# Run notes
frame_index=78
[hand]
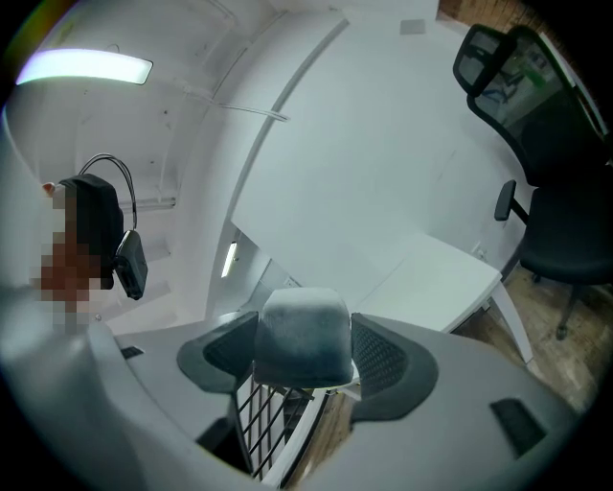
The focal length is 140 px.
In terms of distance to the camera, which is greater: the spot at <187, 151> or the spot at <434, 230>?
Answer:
spot at <187, 151>
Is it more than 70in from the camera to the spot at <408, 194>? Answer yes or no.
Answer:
no
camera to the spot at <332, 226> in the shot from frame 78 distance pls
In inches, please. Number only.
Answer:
40.8
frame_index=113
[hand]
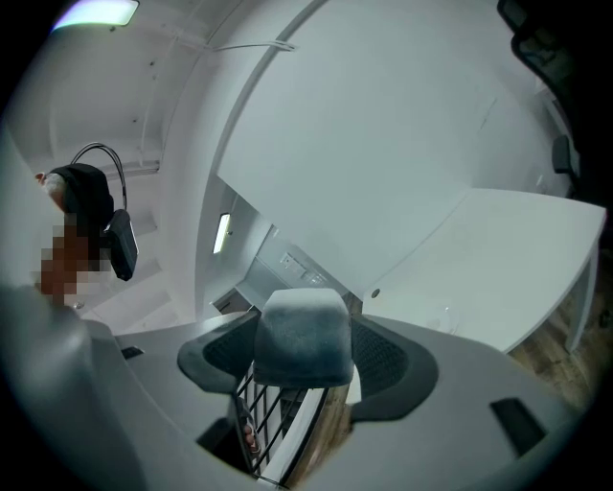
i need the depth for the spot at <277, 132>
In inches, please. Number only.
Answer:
30.0
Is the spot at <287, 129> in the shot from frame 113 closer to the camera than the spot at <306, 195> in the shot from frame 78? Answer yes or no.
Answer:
yes
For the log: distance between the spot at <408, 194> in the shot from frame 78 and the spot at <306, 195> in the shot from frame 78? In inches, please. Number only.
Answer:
27.5
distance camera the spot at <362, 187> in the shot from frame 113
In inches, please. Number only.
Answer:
27.6
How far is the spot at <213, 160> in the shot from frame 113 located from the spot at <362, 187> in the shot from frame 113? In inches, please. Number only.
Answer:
45.6
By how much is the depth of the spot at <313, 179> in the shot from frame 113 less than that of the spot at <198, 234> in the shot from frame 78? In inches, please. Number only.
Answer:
37.4
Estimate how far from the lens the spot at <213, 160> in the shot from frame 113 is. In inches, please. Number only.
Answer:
38.3
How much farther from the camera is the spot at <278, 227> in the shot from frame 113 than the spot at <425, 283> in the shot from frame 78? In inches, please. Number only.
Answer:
17.2
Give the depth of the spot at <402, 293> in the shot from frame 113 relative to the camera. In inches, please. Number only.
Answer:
21.5
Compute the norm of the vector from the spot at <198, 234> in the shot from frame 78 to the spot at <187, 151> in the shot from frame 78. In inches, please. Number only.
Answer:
46.6
